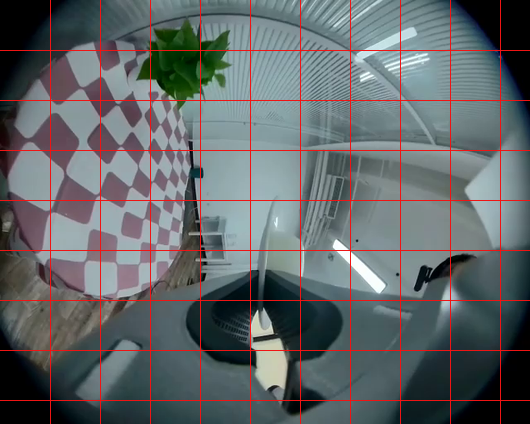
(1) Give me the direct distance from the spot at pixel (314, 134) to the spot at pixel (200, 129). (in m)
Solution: Roughly 1.45 metres.
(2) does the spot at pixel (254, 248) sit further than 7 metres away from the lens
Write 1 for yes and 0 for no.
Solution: 0
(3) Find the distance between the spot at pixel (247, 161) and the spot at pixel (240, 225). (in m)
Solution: Roughly 1.50 metres.
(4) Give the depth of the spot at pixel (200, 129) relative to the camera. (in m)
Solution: Roughly 1.32 metres.
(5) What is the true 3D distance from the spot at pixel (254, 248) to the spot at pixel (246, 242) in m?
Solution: Roughly 0.35 metres.
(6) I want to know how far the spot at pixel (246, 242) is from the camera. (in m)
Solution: Roughly 3.26 metres.
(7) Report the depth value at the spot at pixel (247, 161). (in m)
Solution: Roughly 2.45 metres.
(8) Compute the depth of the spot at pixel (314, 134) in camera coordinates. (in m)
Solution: Roughly 1.35 metres.
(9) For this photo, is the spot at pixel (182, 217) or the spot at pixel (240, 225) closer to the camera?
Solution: The spot at pixel (182, 217).
